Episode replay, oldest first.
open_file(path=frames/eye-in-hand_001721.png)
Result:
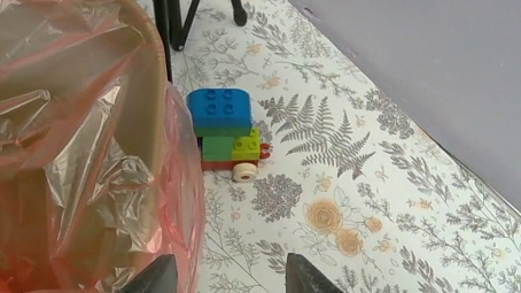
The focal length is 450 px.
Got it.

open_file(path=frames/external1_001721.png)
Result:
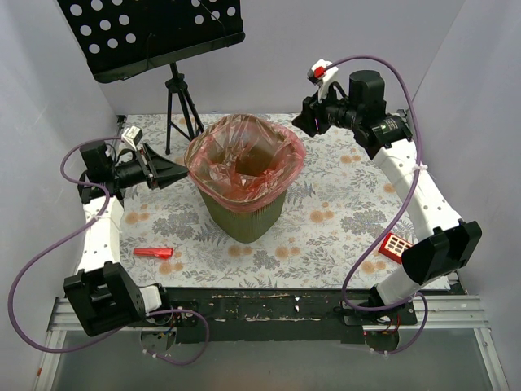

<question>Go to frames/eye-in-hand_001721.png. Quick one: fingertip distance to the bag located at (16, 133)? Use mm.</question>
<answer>143</answer>
